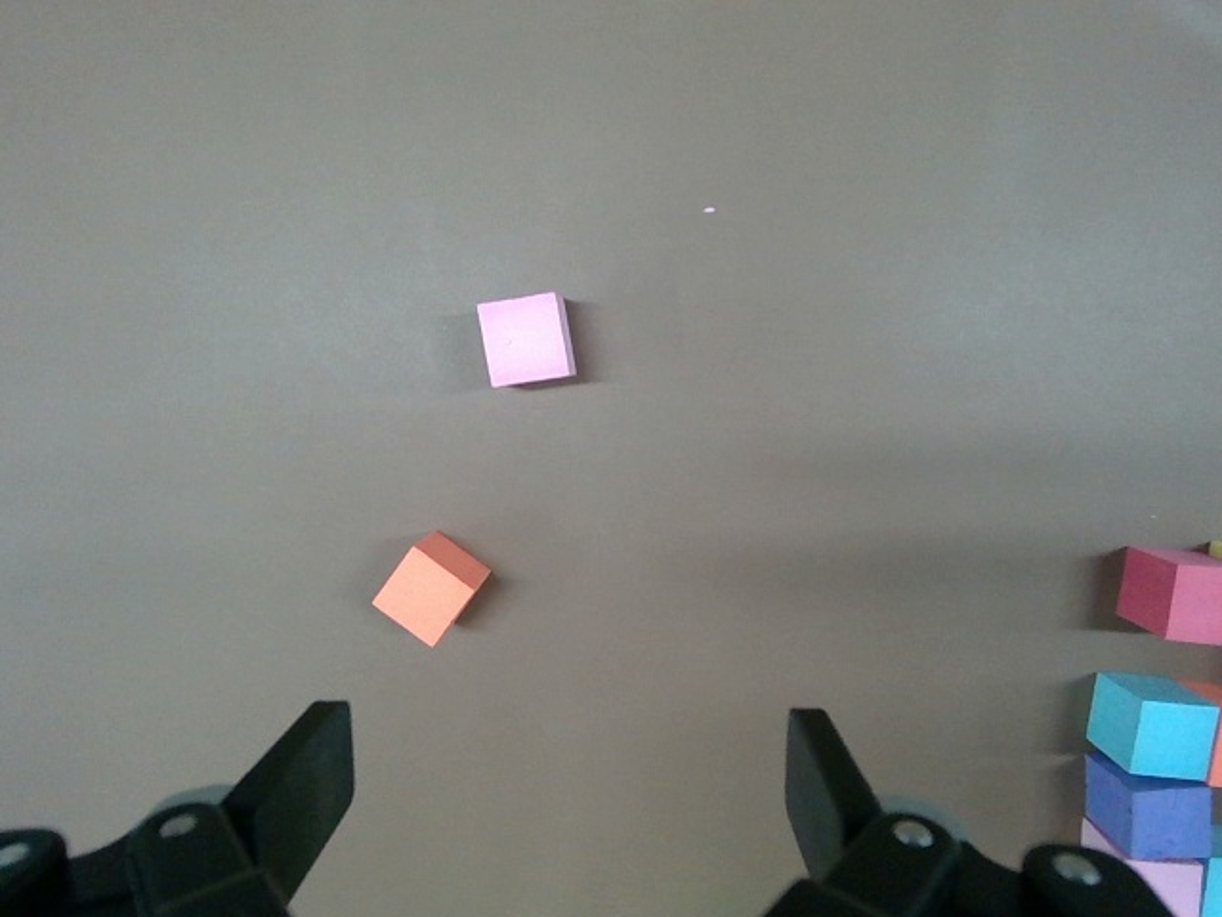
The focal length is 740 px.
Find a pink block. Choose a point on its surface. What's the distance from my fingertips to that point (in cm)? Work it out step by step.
Where the fingertips would meet: pixel (570, 746), depth ~ 16.4 cm
Pink block: pixel (527, 348), depth ~ 55.4 cm
Ahead = object depth - fingertip depth = 55.4 - 16.4 = 39.0 cm
Right of the fingertips ~ -5.6 cm
Down from the fingertips ~ -15.0 cm
Straight-line distance = sqrt(ahead**2 + right**2 + down**2) = sqrt(39.0**2 + (-5.6)**2 + (-15.0)**2) = 42.2 cm
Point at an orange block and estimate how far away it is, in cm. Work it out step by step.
Position in the image: (430, 587)
Edge pixels: (403, 625), (459, 548)
Span in the image = sqrt((459 - 403)**2 + (625 - 548)**2) = 95 px
Actual span ~ 7.6 cm
Distance = focal length * actual span / span in the image = 740 * 7.6 / 95 = 59.2 cm
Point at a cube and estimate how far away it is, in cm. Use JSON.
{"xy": [1169, 587], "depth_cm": 55.2}
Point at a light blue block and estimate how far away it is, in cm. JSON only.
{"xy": [1148, 725], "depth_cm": 57.0}
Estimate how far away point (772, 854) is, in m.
0.66
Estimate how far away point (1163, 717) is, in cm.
56.9
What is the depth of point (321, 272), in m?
0.61
